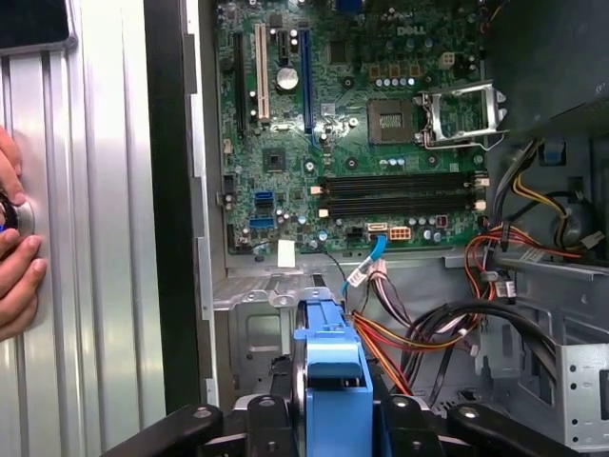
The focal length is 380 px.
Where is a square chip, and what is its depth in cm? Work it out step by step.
Pixel: (390, 116)
Opposite edges: (368, 121), (412, 121)
Span in the image = 412 - 368 = 44 px
Actual span ≈ 4.1 cm
Depth = focal length · actual span / span in the image = 380 · 4.1 / 44 = 35.4 cm
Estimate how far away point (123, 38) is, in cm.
36.7
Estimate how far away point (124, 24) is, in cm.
36.7
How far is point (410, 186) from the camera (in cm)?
35.0
